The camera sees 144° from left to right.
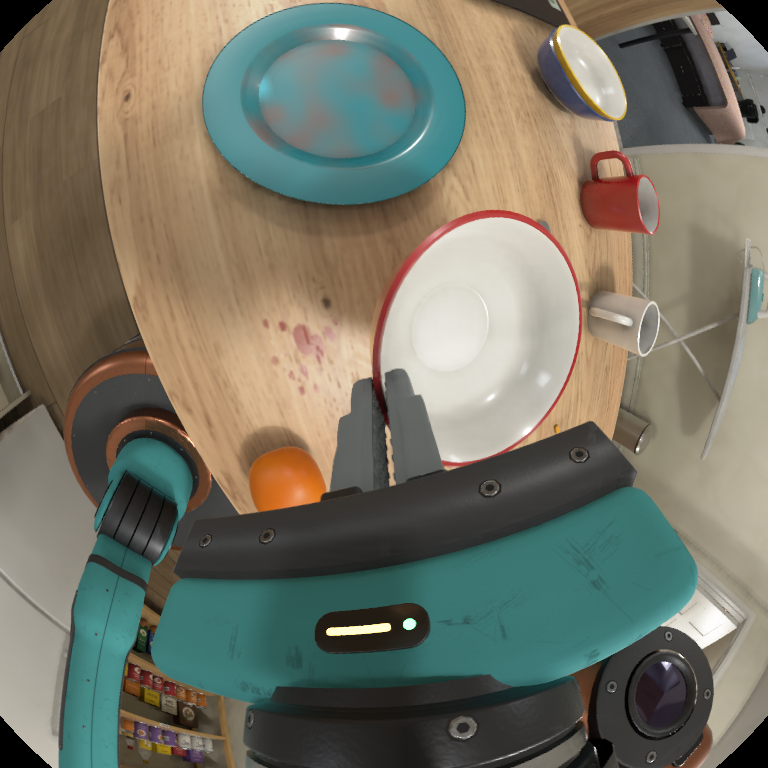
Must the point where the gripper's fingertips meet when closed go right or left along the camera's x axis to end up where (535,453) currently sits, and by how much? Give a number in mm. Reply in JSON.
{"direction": "right", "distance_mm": 33}

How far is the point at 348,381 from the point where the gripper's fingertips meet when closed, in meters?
0.15

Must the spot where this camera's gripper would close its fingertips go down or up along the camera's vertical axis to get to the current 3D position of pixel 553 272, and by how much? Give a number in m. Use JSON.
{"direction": "up", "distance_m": 0.074}

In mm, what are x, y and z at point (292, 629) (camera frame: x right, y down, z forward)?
(-16, 42, 39)

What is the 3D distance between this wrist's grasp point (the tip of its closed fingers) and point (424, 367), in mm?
59

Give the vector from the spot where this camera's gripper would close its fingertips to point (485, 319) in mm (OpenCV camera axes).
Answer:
(73, -50, 55)

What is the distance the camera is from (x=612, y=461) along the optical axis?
0.05m

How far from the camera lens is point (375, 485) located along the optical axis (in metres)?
0.09

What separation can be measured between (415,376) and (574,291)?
0.391ft

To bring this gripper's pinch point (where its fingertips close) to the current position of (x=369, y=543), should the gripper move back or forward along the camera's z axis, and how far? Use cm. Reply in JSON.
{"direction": "back", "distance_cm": 9.9}

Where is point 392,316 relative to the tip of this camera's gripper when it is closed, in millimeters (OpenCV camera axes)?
(5, -42, 20)

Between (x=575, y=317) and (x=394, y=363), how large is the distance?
125mm

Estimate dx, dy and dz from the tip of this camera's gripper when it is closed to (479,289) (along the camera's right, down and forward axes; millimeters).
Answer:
(65, -68, 42)

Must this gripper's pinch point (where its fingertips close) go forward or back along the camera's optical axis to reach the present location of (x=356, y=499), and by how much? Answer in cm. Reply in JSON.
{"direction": "back", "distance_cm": 8.8}

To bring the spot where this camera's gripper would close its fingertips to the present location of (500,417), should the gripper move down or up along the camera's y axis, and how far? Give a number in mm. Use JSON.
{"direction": "down", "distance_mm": 20}

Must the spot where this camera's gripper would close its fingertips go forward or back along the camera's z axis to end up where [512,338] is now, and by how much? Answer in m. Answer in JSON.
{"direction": "forward", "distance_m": 0.058}

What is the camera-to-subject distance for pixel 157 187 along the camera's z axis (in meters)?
0.17

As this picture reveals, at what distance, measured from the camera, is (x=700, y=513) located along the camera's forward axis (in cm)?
123.2

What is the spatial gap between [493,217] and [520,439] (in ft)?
0.46

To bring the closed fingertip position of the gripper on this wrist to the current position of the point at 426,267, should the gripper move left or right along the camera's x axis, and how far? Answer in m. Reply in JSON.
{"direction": "right", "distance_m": 0.025}
